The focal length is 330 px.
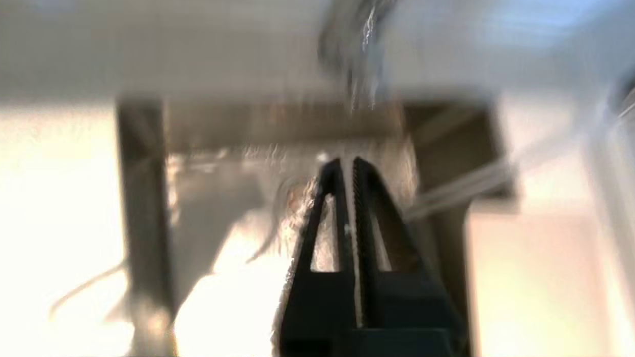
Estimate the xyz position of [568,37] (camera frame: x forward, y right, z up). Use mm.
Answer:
(516, 393, 221)

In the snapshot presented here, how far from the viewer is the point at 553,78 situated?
1.780 ft

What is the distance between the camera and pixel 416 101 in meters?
0.49

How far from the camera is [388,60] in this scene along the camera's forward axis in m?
0.48

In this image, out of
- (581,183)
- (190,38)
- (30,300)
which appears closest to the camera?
(30,300)

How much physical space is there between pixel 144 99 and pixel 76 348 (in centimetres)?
24.8

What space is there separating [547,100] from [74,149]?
0.67 metres

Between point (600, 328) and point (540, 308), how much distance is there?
11.3cm

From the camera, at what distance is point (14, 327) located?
0.924 ft

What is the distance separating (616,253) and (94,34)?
0.75 metres

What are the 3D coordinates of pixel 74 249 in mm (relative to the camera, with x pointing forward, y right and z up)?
(308, -228, -67)

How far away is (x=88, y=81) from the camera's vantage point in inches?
13.35

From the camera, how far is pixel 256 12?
0.40m

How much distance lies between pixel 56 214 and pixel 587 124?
2.311ft

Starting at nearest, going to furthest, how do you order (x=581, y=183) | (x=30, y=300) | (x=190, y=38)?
(x=30, y=300), (x=190, y=38), (x=581, y=183)

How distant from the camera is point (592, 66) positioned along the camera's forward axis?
1.614 feet

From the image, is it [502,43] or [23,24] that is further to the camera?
[502,43]

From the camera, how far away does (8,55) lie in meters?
0.32

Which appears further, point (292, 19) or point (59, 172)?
point (292, 19)

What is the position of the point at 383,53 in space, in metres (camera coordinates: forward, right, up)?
(0.479, 0.095, 0.180)

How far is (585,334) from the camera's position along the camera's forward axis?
0.52m

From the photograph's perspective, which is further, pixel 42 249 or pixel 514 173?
pixel 514 173

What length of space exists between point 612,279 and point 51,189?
2.443 ft
